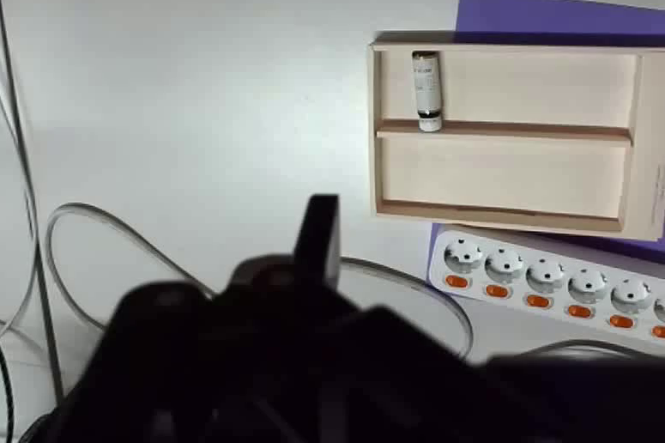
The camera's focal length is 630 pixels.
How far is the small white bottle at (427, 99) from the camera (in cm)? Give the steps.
Real size ≈ 8.0 cm
Edges: (425, 52), (430, 131)
Size in pixels = √((430 − 425)² + (131 − 52)²) = 79 px
Distance = focal length × real size ÷ size in pixels = 630 × 8.0 ÷ 79 = 63.8 cm
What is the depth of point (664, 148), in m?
0.595
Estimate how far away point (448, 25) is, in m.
0.608
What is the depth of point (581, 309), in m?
0.634
